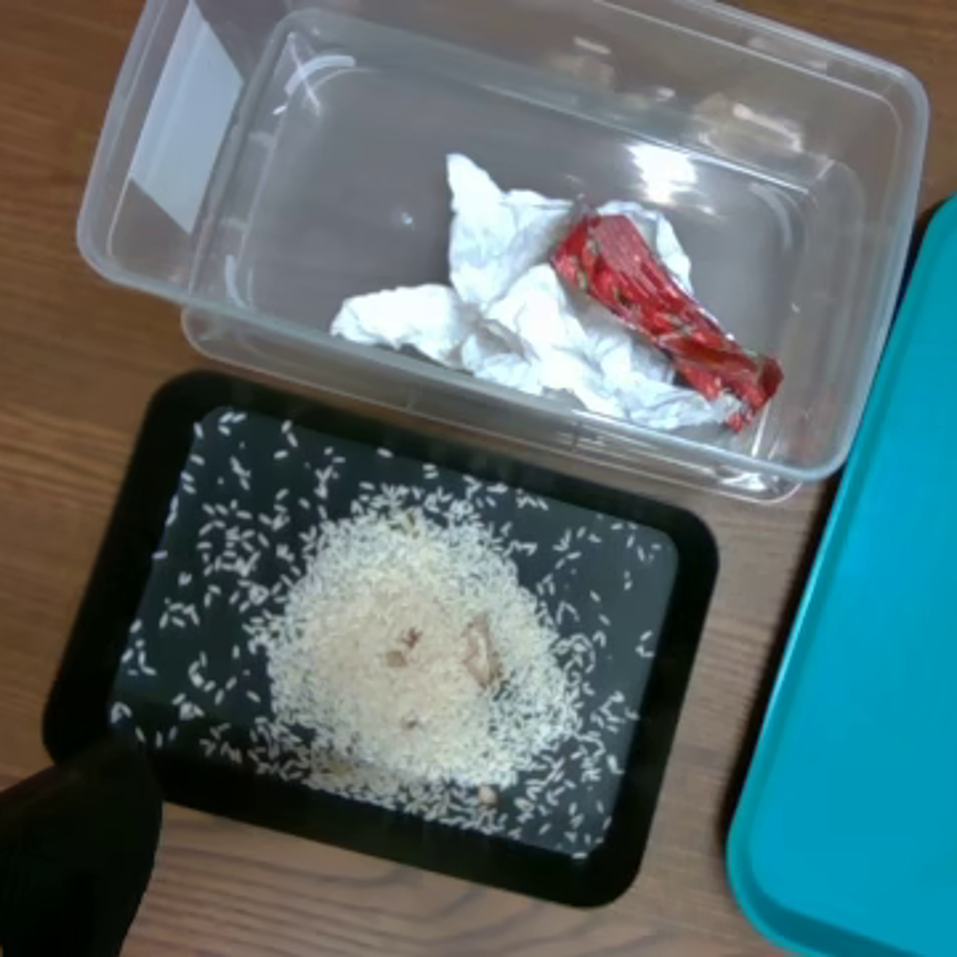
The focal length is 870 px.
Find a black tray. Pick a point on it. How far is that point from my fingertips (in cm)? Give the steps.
Where the fingertips would meet: at (565, 787), depth ~ 9.5 cm
Black tray: at (208, 785), depth ~ 40.7 cm
Forward = object depth - fingertip depth = 40.7 - 9.5 = 31.2 cm
Right of the fingertips ~ -17.2 cm
Down from the fingertips ~ 11.0 cm
Distance = sqrt(forward**2 + right**2 + down**2) = sqrt(31.2**2 + (-17.2)**2 + 11.0**2) = 37.3 cm
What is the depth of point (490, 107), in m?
0.451
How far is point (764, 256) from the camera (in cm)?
45.9
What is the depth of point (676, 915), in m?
0.426
